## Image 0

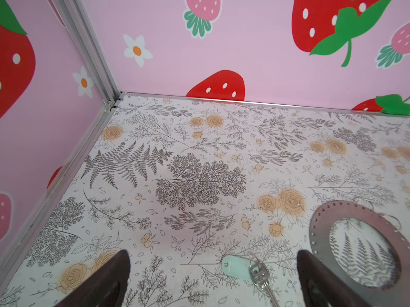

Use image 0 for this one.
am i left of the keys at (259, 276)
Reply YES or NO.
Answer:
YES
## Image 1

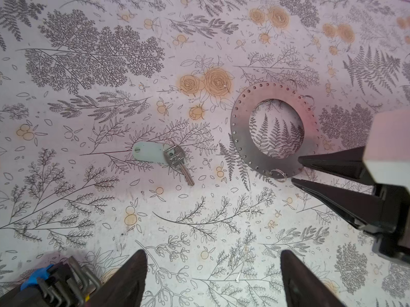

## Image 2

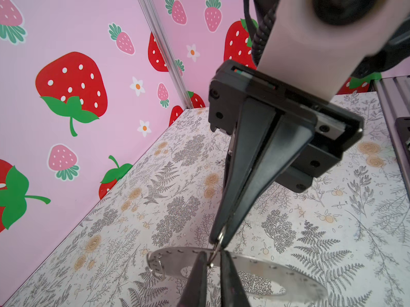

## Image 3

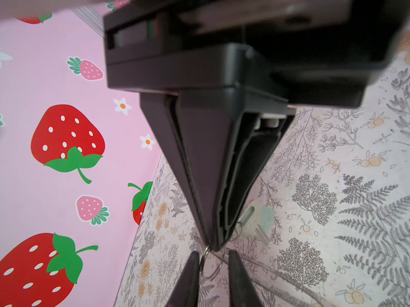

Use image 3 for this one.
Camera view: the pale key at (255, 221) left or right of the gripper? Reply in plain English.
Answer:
With respect to the fingers, the pale key at (255, 221) is located on the right.
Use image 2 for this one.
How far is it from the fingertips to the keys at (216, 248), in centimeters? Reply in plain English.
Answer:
Distance from the fingertips to the keys at (216, 248): 1 cm.
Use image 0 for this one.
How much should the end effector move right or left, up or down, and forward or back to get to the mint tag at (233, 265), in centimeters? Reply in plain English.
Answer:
Relative to the gripper's fingertips, the mint tag at (233, 265) is positioned 3 cm right, 13 cm down and 8 cm forward.
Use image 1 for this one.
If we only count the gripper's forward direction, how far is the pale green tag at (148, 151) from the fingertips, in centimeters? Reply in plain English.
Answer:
Depth-wise, along the approach, the pale green tag at (148, 151) lies in front of the fingers by 13 cm.
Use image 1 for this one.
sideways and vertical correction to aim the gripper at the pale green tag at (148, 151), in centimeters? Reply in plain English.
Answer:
The gripper is lined up with the pale green tag at (148, 151) once it moves 8 cm left and 0 cm up.
